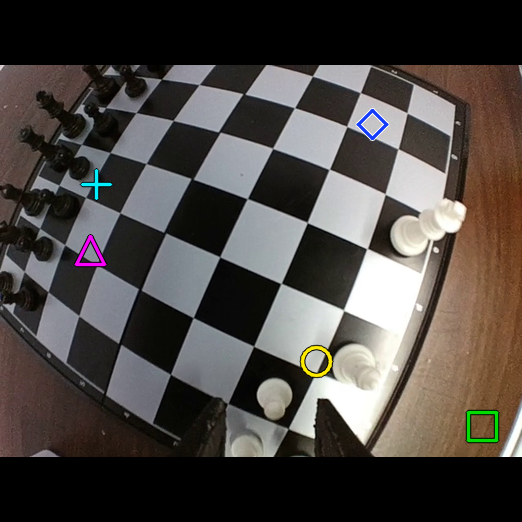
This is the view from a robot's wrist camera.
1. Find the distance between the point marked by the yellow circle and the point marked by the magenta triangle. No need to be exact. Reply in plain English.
Just about 14 centimeters.
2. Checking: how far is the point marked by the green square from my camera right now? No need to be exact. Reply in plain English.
Around 12 centimeters.
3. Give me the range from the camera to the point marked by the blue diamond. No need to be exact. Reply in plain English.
The depth is 13 centimeters.
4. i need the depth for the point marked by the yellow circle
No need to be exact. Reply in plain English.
Roughly 12 centimeters.
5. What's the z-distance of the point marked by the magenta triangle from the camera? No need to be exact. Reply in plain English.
It's roughly 13 centimeters from the lens.
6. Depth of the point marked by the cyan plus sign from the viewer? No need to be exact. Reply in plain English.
Its depth is about 14 centimeters.
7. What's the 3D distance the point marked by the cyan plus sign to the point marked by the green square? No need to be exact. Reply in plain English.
29 centimeters
